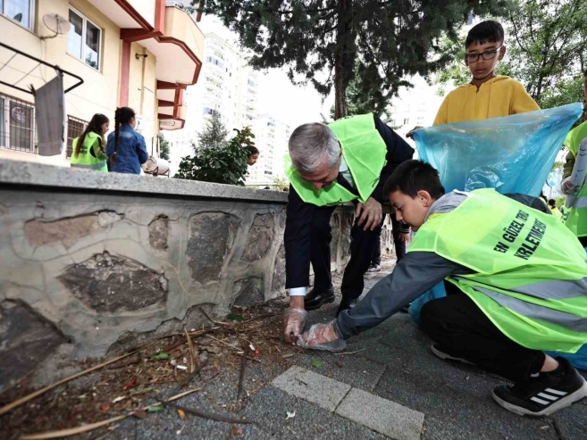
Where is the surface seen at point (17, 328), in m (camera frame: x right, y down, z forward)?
(-0.86, 0.34, 1.01)

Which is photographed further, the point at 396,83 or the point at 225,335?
the point at 396,83

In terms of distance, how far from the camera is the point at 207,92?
184 feet

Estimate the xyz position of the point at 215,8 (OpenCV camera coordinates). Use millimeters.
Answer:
(-1057, -2879, 4400)

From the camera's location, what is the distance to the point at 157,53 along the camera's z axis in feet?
30.8

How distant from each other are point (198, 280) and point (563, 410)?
1.61 m

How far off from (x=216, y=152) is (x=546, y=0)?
391 inches

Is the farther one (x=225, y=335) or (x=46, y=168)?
(x=225, y=335)

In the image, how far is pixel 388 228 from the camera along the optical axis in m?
5.06

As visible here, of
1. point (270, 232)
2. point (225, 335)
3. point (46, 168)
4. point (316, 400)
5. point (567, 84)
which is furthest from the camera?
point (567, 84)

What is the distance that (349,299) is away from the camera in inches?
83.0

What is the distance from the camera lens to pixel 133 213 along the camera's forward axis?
1305mm

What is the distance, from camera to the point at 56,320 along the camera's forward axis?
1.10 metres

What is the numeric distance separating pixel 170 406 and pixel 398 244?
2.22 meters

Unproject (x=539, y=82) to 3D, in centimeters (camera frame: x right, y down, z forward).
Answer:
(652, -365, 855)

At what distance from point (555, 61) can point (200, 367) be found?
1103 cm

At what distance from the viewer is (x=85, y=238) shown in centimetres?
116

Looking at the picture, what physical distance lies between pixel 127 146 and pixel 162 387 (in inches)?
114

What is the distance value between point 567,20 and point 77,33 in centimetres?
1113

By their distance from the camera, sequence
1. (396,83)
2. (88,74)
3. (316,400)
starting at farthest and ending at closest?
(88,74)
(396,83)
(316,400)

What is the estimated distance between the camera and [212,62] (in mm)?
58663

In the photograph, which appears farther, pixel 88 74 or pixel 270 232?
pixel 88 74

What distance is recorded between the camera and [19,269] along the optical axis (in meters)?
1.01
